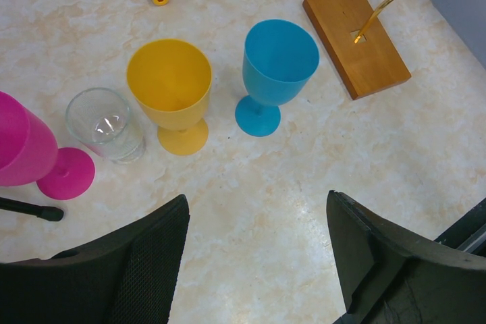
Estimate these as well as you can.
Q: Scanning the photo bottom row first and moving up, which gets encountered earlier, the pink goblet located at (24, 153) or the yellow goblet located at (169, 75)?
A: the pink goblet
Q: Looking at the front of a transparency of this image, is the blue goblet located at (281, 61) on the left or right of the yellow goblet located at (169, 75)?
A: right
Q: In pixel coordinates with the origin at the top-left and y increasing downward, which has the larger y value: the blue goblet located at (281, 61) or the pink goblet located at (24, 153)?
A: the pink goblet
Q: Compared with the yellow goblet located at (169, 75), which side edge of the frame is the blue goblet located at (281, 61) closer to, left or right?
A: right
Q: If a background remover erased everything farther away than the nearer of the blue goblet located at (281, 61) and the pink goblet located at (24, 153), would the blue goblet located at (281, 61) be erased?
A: yes
